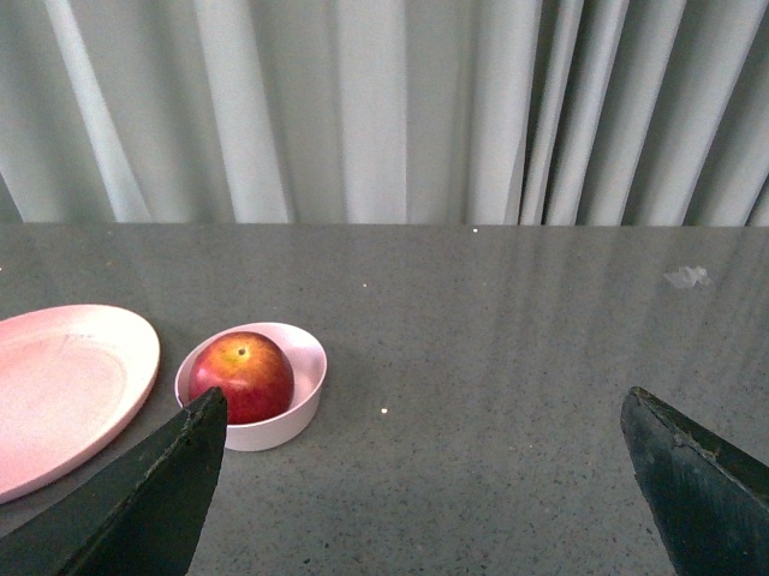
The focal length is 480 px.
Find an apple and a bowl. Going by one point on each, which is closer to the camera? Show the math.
Apple: at (242, 363), depth ≈ 35.5 cm
Bowl: at (305, 353), depth ≈ 41.9 cm
Comparison: 35.5 < 41.9
Answer: apple
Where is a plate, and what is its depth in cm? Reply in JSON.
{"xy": [78, 365], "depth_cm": 45.2}
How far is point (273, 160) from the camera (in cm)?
67.9
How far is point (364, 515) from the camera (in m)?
0.329
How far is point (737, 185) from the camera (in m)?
0.666
